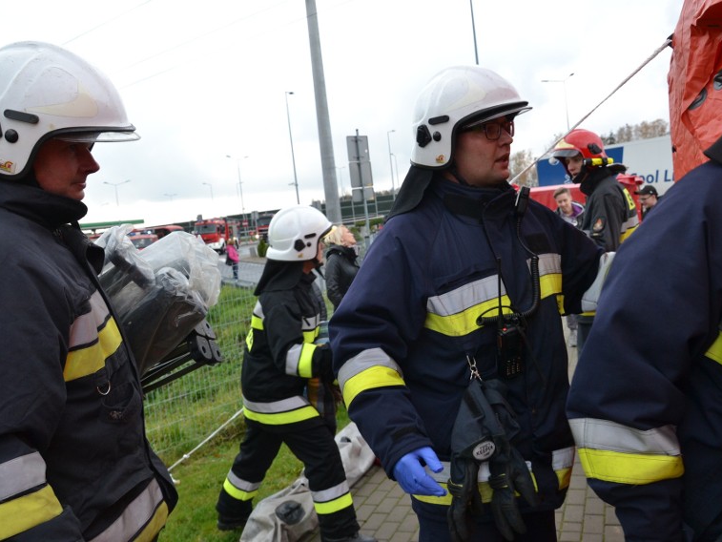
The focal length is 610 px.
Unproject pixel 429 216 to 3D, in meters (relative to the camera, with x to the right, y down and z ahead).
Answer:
(0.26, -0.21, 2.32)

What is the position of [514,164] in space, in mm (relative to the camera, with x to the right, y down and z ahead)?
(8772, -6072, 34508)

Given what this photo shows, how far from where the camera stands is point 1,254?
5.12ft

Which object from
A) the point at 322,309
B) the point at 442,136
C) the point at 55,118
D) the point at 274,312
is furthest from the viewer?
the point at 322,309

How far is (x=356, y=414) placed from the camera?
2067 mm

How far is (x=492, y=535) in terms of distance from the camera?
2143 millimetres

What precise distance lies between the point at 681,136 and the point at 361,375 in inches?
55.2

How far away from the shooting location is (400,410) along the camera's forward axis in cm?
201

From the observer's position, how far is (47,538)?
4.78 feet

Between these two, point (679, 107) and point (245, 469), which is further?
point (245, 469)

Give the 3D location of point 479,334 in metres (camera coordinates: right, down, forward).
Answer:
(0.42, 0.22, 2.12)

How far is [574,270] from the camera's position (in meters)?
2.51

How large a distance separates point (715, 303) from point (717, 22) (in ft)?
3.32

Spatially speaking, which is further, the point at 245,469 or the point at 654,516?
the point at 245,469

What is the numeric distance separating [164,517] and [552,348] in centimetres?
150

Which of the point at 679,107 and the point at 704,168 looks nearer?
the point at 704,168

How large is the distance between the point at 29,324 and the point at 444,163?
149cm

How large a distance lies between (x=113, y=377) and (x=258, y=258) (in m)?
32.1

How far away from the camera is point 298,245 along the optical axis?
415 cm

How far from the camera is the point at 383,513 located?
432 centimetres

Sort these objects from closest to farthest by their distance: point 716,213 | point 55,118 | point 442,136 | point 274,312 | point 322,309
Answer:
point 716,213
point 55,118
point 442,136
point 274,312
point 322,309

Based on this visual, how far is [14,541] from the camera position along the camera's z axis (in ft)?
4.68

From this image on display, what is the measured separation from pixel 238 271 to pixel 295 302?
493cm
